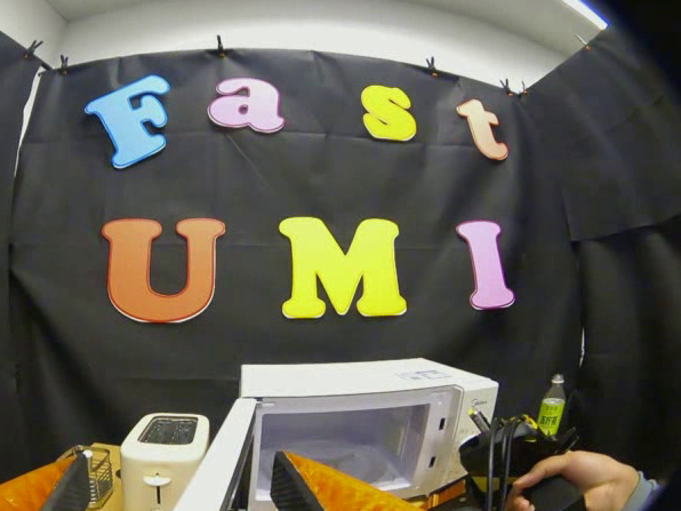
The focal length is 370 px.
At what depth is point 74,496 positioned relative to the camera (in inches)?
2.99

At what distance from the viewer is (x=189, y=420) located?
519 mm

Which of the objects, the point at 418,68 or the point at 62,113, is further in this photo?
the point at 418,68

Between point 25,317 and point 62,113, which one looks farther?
point 62,113

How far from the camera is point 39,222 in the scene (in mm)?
704

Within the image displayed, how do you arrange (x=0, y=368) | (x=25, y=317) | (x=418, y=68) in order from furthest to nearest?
1. (x=418, y=68)
2. (x=25, y=317)
3. (x=0, y=368)

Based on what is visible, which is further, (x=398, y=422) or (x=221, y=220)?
(x=221, y=220)

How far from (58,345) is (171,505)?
59.6cm

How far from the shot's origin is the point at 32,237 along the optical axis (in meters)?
0.683

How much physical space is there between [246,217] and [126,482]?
76.5 centimetres

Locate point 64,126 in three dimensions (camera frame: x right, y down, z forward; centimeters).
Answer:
(-77.1, -49.6, 81.7)

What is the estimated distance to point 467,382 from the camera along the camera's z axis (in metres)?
0.554

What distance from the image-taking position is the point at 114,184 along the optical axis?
0.853 meters

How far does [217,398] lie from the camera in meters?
0.790

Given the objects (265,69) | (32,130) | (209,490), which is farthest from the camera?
(265,69)

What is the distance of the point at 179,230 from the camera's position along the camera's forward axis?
871 millimetres

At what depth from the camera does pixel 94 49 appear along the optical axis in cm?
110.7

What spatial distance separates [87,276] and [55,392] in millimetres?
368

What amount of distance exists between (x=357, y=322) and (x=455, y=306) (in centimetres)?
31.7

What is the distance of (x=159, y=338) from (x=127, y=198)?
1.470ft

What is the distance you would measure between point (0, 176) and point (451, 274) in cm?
129.0

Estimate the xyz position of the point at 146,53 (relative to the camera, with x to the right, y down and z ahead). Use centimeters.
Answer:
(-62.6, -93.6, 108.3)

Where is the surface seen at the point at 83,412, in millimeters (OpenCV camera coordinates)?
(-624, 457, 674)
